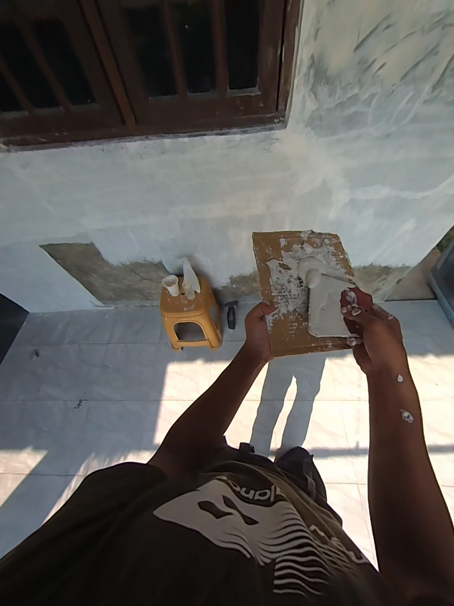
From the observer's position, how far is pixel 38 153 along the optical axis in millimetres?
874

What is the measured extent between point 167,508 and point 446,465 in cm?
164.5

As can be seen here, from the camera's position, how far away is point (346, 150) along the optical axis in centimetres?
84.5

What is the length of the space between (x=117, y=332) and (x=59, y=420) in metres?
0.66

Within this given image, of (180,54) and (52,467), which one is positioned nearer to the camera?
(180,54)

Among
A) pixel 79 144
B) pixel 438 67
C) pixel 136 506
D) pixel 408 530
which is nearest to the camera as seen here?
pixel 136 506

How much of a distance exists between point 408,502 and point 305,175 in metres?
1.01

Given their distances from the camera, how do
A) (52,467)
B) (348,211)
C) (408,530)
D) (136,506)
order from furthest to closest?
(52,467) > (348,211) > (408,530) > (136,506)

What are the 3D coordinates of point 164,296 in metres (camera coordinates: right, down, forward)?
(-0.372, -0.036, 1.343)

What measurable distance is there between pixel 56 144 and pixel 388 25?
1106 mm

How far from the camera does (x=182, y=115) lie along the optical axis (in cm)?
80.2

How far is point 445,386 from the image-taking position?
4.412 feet

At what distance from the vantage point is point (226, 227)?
1.17 m

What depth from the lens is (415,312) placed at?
1.56 meters

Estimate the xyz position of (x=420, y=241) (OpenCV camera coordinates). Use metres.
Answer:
(1.021, -0.322, 1.200)

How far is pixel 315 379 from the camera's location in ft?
4.65

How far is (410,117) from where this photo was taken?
0.76 meters

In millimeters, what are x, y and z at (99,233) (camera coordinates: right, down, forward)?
(-673, -367, 1202)

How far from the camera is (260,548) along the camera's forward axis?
23.3 centimetres

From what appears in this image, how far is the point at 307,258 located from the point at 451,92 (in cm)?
82.1

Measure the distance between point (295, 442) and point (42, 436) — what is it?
58.54 inches

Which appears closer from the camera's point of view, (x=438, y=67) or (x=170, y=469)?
(x=170, y=469)

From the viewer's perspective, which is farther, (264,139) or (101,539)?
(264,139)
